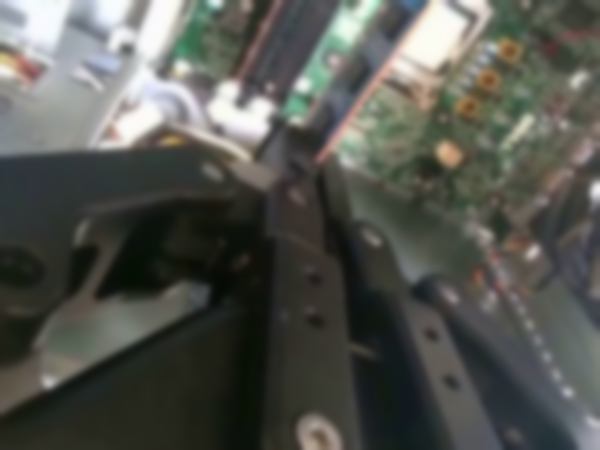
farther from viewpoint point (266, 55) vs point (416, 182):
Point (416, 182)
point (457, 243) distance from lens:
360mm
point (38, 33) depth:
258mm
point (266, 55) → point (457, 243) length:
165mm
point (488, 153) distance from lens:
353mm
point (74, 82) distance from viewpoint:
258mm
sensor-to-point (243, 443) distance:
65mm
